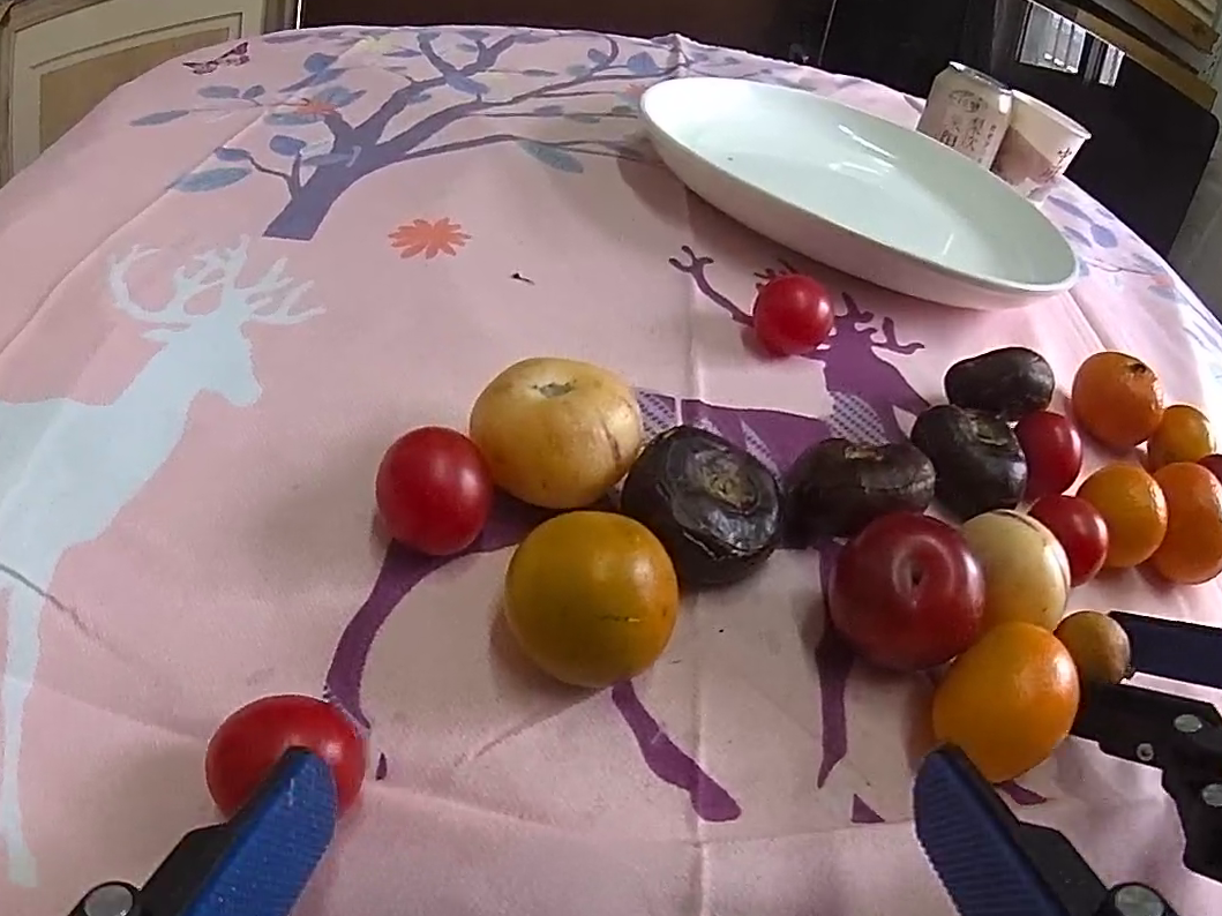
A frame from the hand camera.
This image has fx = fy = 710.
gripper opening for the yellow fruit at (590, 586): 3.6 cm
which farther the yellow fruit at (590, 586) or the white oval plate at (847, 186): the white oval plate
